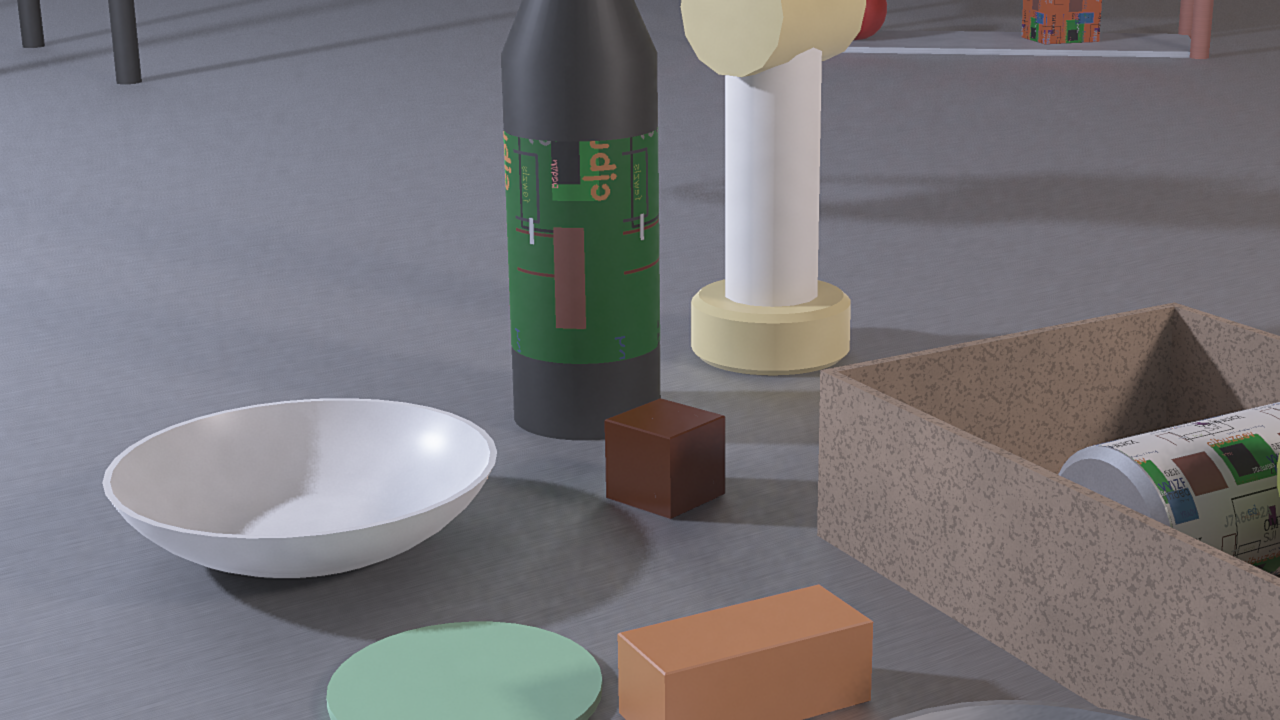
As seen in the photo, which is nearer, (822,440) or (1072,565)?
(1072,565)

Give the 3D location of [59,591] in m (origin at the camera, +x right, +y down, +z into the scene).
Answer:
(-0.236, 0.094, 0.724)

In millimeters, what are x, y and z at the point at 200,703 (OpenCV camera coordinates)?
(-156, 122, 633)

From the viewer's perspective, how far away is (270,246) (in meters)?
1.274

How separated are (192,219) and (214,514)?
61.9cm

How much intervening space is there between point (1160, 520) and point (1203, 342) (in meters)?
0.192

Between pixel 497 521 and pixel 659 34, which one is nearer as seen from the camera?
pixel 497 521

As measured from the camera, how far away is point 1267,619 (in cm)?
54.6

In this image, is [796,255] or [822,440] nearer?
[822,440]

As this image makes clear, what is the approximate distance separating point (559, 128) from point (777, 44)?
144mm

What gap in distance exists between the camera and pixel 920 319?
3.537ft

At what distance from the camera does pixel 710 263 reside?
1212mm

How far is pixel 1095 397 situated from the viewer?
2.692ft

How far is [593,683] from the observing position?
2.084 feet

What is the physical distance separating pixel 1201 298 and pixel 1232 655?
59.2 cm

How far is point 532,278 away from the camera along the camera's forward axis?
0.868 m

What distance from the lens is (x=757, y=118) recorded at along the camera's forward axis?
37.51 inches

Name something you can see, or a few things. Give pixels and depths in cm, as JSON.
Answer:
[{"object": "bowl", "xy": [301, 484], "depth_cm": 81.5}]
